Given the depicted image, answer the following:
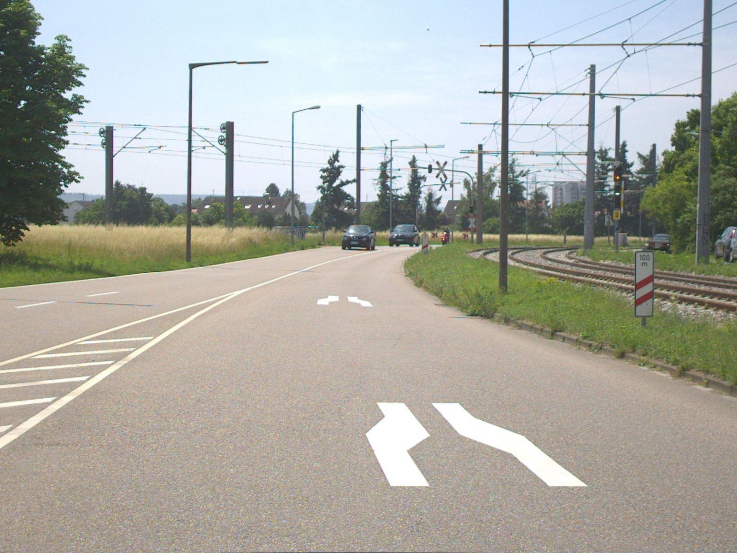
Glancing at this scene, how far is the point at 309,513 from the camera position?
911cm

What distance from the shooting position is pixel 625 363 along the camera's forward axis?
66.0 ft

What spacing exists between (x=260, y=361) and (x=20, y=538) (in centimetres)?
1143

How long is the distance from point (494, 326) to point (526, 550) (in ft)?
68.5

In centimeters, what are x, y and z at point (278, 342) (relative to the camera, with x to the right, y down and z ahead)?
(-132, 96, 2330)

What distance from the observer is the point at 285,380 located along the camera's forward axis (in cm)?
1716

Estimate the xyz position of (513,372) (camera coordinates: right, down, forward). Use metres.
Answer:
(1.70, 1.12, 18.60)

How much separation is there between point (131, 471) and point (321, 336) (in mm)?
14195

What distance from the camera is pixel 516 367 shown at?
63.3ft

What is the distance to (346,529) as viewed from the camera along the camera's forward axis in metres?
8.55

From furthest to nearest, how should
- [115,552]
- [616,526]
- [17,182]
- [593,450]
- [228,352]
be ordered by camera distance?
[17,182] → [228,352] → [593,450] → [616,526] → [115,552]

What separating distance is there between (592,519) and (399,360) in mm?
11252

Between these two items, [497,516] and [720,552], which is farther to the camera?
[497,516]

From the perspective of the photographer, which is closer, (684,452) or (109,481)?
(109,481)

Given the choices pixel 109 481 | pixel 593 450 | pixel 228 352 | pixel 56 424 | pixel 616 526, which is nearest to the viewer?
pixel 616 526

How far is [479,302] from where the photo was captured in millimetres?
37269

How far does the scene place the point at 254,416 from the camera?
13.7 meters

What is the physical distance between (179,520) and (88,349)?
12820 millimetres

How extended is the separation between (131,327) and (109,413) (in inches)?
473

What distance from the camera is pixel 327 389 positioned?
1637 centimetres

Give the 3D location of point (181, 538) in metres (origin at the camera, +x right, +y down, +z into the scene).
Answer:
(-0.98, 1.36, 8.25)

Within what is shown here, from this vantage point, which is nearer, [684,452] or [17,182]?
[684,452]

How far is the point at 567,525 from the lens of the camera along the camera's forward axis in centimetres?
869
